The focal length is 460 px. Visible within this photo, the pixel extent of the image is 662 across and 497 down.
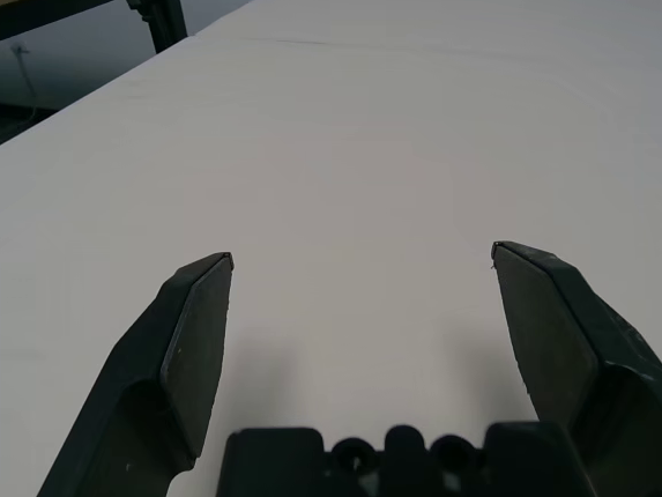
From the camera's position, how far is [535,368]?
96 millimetres

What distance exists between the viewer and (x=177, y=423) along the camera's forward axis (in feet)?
0.273

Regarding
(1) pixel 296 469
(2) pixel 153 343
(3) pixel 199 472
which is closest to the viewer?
(1) pixel 296 469

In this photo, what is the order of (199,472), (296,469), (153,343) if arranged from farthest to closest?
1. (199,472)
2. (153,343)
3. (296,469)

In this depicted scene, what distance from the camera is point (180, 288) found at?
3.95 inches

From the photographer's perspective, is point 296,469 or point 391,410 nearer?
point 296,469

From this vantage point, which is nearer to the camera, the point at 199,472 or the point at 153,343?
the point at 153,343

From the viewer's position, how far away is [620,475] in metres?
0.072

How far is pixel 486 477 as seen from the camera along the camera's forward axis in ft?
0.188

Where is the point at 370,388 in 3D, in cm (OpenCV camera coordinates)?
(1.2, 4.2, 13.6)

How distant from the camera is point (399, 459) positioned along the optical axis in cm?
6.0

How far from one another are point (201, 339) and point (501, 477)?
0.065m

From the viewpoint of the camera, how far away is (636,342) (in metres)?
0.076

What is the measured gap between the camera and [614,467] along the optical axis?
0.074 meters

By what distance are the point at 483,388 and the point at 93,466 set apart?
0.350ft

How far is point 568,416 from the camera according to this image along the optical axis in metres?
0.080

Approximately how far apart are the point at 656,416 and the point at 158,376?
0.078 meters

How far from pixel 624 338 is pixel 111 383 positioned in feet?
0.289

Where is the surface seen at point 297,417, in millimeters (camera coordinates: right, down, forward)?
(-9, 48, 129)

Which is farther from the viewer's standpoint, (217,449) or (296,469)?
(217,449)

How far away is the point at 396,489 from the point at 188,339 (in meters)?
0.052

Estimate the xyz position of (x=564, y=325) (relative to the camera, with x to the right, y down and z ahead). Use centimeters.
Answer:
(4.3, 1.4, 8.4)

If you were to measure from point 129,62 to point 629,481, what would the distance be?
1.887m
